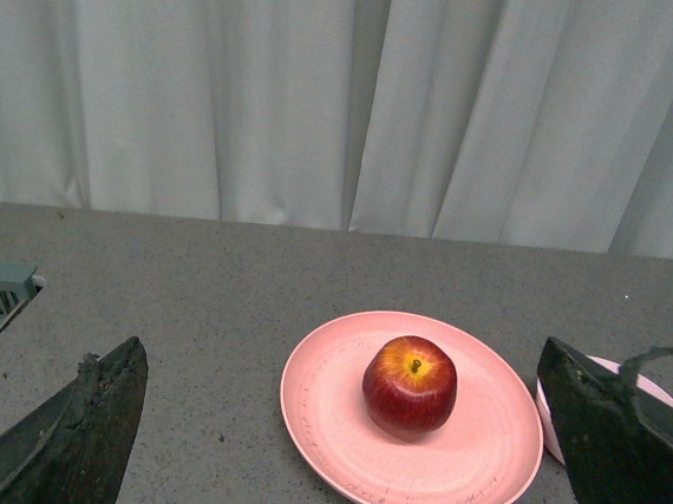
After a left-right mirror of this image, would the part of the plate at pixel (466,471) sit in the right or left half?
left
Should someone behind the camera, looking the same way, grab the plate at pixel (466,471) with their left or right hand to avoid reaching across their body?
right
